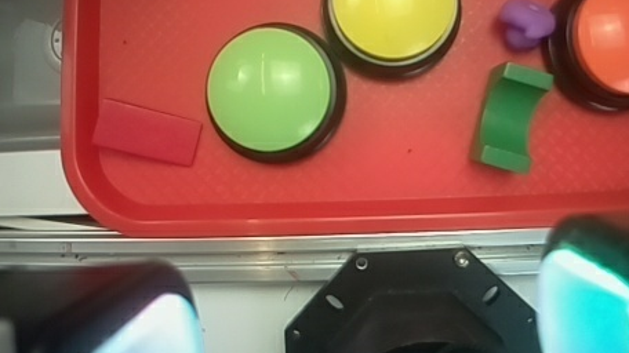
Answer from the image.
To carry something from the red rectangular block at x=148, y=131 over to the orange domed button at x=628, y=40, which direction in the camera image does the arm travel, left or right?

right

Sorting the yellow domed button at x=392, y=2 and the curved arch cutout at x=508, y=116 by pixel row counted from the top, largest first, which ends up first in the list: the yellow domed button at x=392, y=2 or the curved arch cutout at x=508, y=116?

the curved arch cutout

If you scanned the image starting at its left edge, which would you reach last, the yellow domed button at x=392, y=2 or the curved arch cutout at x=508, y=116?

the curved arch cutout

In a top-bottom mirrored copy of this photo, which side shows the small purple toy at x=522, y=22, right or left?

right

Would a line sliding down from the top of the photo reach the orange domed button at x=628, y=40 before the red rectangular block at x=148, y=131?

yes

